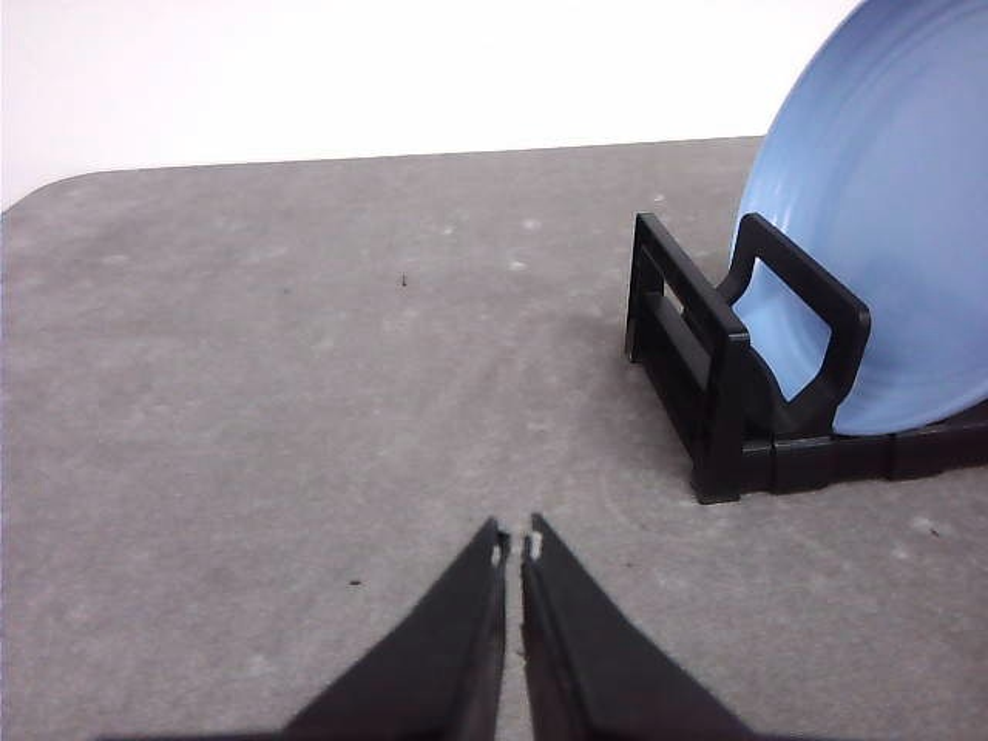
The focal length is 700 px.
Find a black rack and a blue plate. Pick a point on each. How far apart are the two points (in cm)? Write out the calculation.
Black rack: at (752, 440), depth ~ 28.5 cm
Blue plate: at (869, 170), depth ~ 32.8 cm
Offset across the image ~ 14.0 cm
Depth offset = 32.8 - 28.5 = 4.3 cm
Distance = sqrt(offset across the image**2 + depth offset**2) = sqrt(14.0**2 + 4.3**2) = 14.6 cm
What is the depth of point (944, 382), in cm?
25.7
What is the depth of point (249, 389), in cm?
36.6
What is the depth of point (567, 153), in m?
0.69
